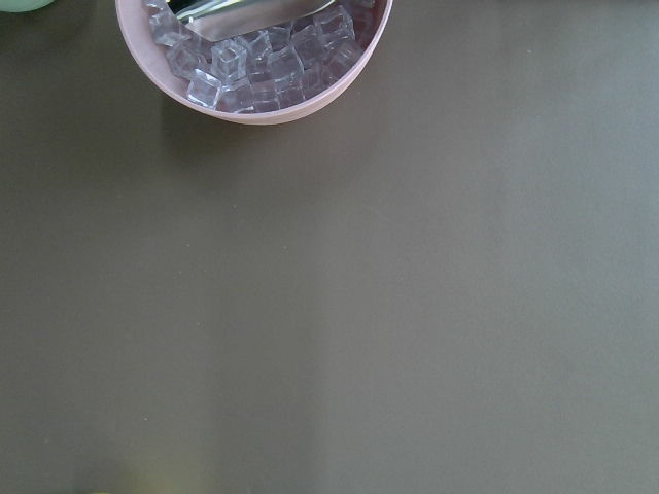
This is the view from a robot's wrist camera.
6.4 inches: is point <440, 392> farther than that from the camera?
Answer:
Yes
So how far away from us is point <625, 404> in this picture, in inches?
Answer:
15.3 inches or so.
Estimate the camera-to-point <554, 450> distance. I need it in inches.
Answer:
15.4 inches from the camera.
